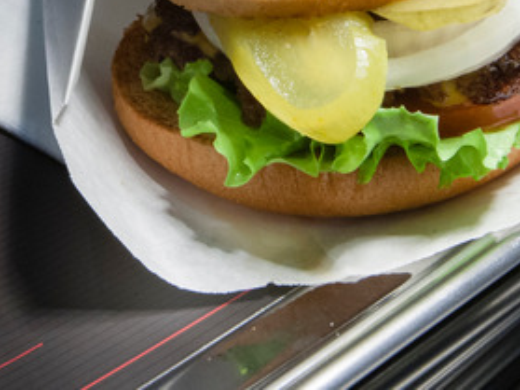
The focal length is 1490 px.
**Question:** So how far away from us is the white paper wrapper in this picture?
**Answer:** 0.331 metres or so.

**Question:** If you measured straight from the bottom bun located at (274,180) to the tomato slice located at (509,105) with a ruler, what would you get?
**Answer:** Just about 0.056 metres.

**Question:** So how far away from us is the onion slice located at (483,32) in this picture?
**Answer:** It's about 0.342 metres away.

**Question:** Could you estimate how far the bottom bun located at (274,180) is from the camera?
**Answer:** Roughly 0.337 metres.

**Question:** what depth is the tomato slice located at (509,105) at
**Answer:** The depth is 0.340 metres.

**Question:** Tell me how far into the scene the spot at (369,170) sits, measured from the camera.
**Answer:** 0.328 metres from the camera.

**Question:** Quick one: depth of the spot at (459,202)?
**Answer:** The depth is 0.341 metres.

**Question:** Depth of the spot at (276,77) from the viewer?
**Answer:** Its depth is about 0.327 metres.

